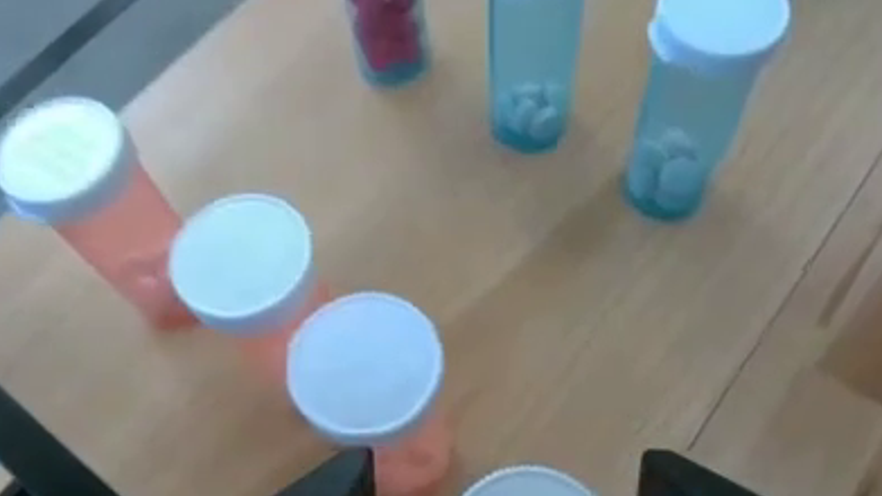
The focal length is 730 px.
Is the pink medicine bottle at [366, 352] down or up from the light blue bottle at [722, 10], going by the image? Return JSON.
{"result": "down"}
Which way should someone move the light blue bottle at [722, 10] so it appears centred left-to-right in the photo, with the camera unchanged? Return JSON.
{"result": "left"}
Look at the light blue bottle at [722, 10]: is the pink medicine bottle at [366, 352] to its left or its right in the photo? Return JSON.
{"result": "left"}
